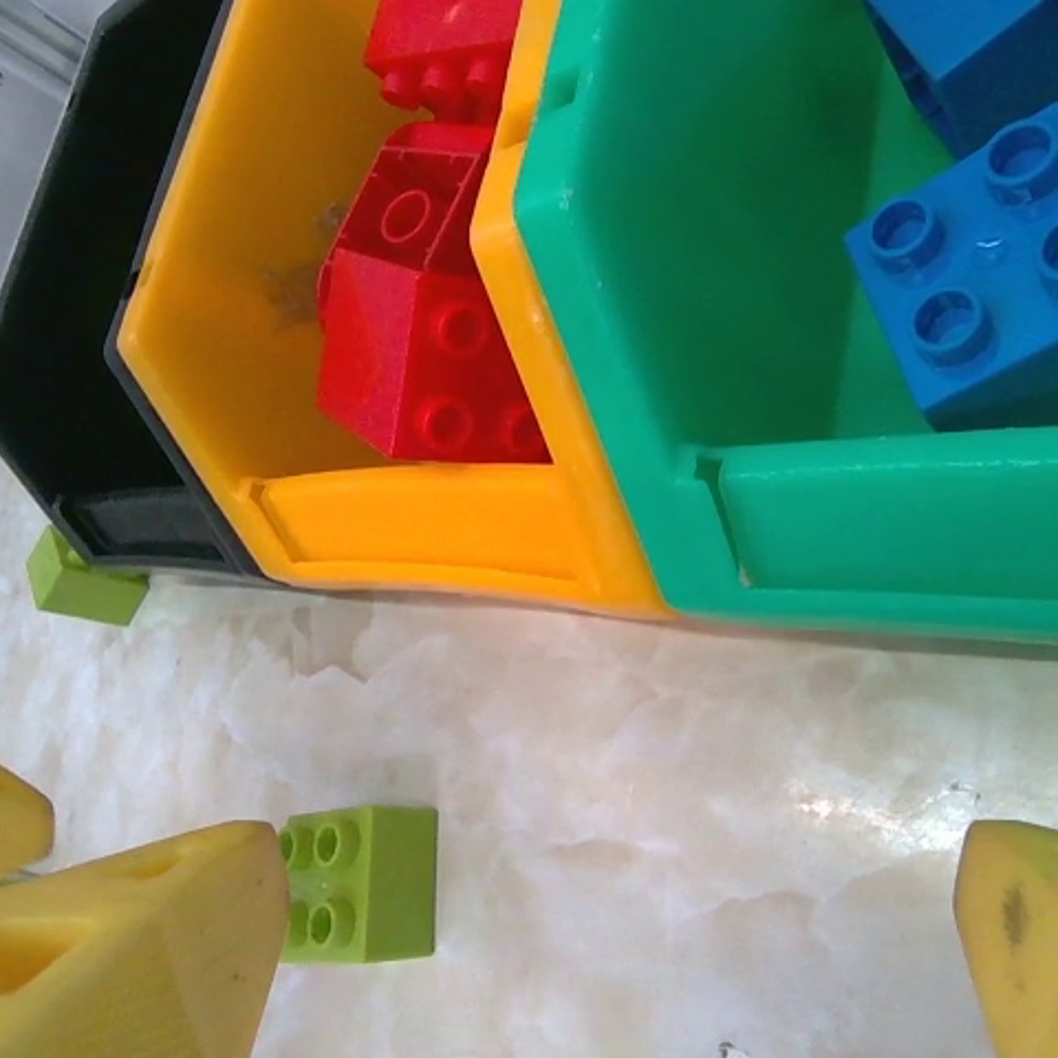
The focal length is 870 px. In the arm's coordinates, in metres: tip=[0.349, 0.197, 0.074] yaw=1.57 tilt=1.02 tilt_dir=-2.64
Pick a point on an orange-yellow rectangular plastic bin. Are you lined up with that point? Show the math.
Orange-yellow rectangular plastic bin: at (217, 340)
Going straight down, the gripper lands at: (862, 875)
Offset right in the picture ~ -0.109 m
Offset up in the picture ~ 0.113 m
Picture right, in the arm's axes = (cos(yaw), sin(yaw)) = (cos(1.57), sin(1.57)) = (0.001, 1.000)
Picture up, in the arm's axes = (-sin(yaw), cos(yaw)) = (-1.000, 0.001)
Move = offset right * picture right + offset up * picture up = -0.109 * (0.001, 1.000) + 0.113 * (-1.000, 0.001) = (-0.113, -0.109) m
Target = tip + move = (0.349, 0.197) + (-0.113, -0.109) = (0.236, 0.088) m
Length of the move = sqrt((-0.113)**2 + (-0.109)**2) = 0.157 m
Lined up (within 0.02 m)? 0.157 >= 0.02, so no
